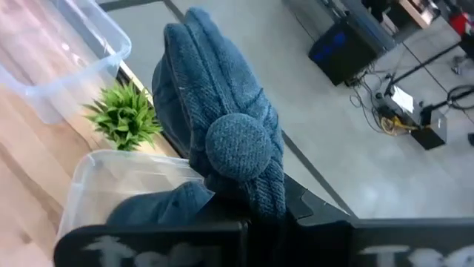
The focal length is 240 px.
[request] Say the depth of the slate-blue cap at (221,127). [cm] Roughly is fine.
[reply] Somewhere near 7 cm.
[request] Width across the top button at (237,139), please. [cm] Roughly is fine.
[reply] The top button at (237,139): about 2 cm.
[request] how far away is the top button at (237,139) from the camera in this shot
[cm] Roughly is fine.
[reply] Roughly 7 cm from the viewpoint.
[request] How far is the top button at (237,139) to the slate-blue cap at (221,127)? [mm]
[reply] My estimate is 6 mm.
